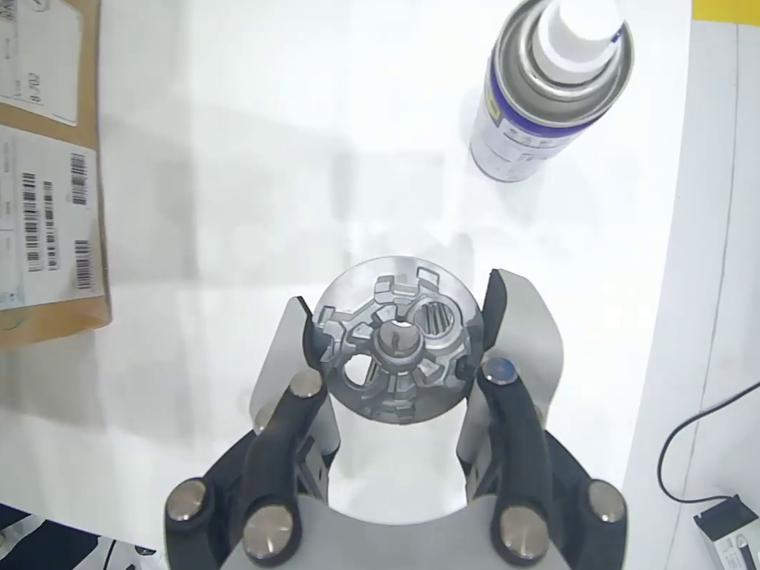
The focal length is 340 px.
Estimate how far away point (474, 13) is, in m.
0.190
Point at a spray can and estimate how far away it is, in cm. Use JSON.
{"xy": [551, 92], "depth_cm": 10.2}
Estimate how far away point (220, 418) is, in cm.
24.6
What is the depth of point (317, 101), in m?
0.208
